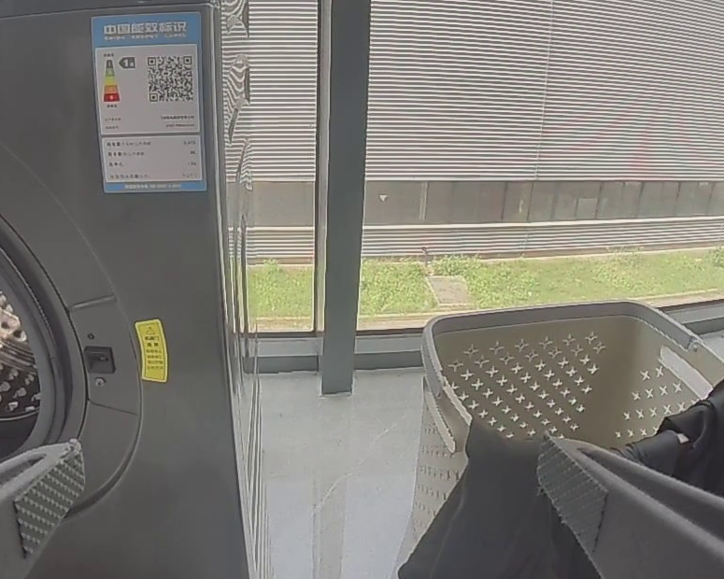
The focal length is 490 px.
In three-dimensional space, how far apart are point x=23, y=53 and point x=359, y=131? Answer in inches.

about 24.3 in

In three-dimensional space, how far apart are point x=354, y=120 and point x=563, y=202? Answer in inches.

about 23.1 in

In three-dimensional space, how far apart are point x=160, y=6 and point x=465, y=369? Answer in inches.

about 24.1 in

Tell me the distance from the camera to point x=269, y=484. Answer in inches.

about 32.7 in

Is point x=359, y=131 in front of point x=160, y=6, as seen from the camera?

nope

what is distance of point x=465, y=369 to the camera
Answer in inches.

about 27.9 in

